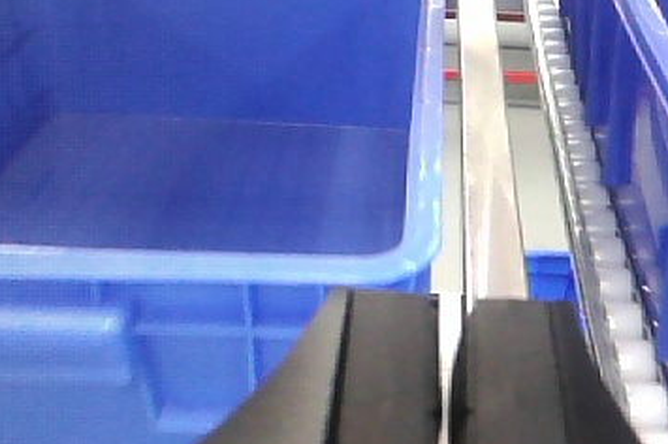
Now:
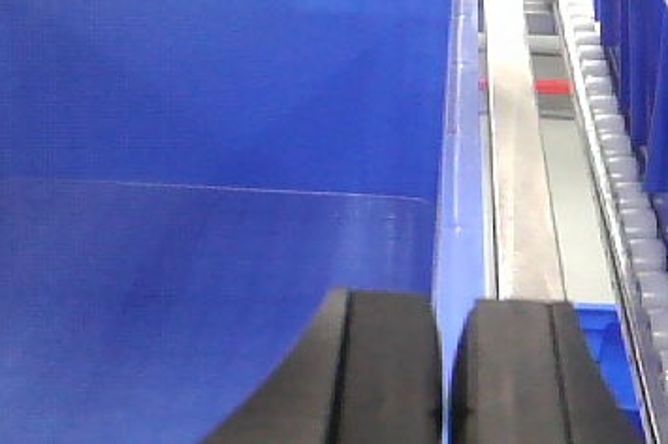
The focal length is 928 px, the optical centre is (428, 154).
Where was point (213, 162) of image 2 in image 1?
[232, 100]
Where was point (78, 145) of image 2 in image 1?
[121, 86]
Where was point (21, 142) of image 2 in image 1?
[75, 83]
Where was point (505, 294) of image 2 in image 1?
[468, 193]
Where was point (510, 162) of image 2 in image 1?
[476, 102]
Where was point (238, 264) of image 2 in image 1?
[255, 176]
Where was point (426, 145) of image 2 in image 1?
[406, 85]
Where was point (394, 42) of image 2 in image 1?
out of view
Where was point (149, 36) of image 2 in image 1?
out of view
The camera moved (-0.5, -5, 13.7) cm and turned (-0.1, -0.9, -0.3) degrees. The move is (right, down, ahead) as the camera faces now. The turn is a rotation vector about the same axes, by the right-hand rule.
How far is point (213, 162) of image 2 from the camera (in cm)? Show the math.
In image 1: (232, 100)
Lens distortion: small
With the camera's turn undone = (232, 100) rotated by (0.1, 0.9, 0.3) degrees = (247, 98)
Parallax in y = 98 - 162 = -64 px
Pixels from centre = 98 - 154 = -56 px
Depth = (focal length * move down - pixels from centre * move ahead) / parallax = (928 * (-5) - (-56) * 13.7) / (-64) = (-4640 - (-767.2)) / (-64) = -3872.8 / (-64) = 60.5 cm
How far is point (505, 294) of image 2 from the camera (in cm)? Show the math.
In image 1: (468, 193)
Lens distortion: small
With the camera's turn undone = (468, 193) rotated by (0.1, 0.9, 0.3) degrees = (482, 192)
Parallax in y = 192 - 294 = -102 px
Pixels from centre = 192 - 154 = 38 px
Depth = (focal length * move down - pixels from centre * move ahead) / parallax = (928 * (-5) - 38 * 13.7) / (-102) = (-4640 - 520.6) / (-102) = -5160.6 / (-102) = 50.6 cm
